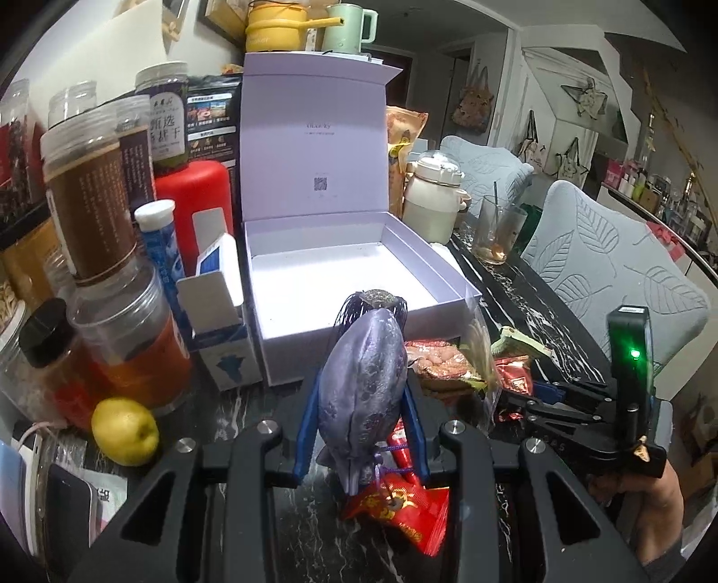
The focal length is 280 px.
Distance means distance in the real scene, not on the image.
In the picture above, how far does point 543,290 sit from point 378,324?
45.6cm

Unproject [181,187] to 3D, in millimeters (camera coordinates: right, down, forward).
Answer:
(-160, -105, 197)

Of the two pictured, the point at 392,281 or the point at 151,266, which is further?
the point at 392,281

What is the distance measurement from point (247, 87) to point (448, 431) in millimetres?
429

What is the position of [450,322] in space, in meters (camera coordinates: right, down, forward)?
(0.096, 0.019, 0.274)

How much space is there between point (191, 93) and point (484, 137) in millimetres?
2198

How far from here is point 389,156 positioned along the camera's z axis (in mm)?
395

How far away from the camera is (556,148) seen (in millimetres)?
1627

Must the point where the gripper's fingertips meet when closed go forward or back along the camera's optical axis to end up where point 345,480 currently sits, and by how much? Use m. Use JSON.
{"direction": "back", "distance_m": 0.033}

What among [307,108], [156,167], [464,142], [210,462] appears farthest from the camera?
[464,142]

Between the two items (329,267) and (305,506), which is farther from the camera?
(329,267)

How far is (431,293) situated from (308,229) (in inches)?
7.59

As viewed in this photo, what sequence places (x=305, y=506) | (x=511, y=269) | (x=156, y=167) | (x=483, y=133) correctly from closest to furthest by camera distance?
1. (x=305, y=506)
2. (x=156, y=167)
3. (x=511, y=269)
4. (x=483, y=133)

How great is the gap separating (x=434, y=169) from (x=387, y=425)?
1.280 ft

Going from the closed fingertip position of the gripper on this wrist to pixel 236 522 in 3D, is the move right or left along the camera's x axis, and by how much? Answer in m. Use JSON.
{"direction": "left", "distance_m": 0.026}

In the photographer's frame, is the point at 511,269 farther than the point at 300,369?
Yes

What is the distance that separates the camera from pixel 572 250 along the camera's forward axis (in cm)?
43.4

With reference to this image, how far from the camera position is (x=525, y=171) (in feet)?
1.70

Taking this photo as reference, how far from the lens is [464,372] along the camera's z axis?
17.9 centimetres

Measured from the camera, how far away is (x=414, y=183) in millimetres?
404

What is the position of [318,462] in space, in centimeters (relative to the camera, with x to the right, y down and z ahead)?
(-2.0, 8.2, 12.5)

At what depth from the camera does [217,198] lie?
23.0 centimetres

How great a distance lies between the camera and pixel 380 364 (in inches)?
3.67

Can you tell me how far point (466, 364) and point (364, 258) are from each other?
0.25 meters

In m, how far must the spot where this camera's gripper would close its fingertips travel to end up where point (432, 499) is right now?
0.10

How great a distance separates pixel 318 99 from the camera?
316mm

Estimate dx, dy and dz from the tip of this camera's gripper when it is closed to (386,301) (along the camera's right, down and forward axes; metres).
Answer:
(0.014, -0.036, 0.003)
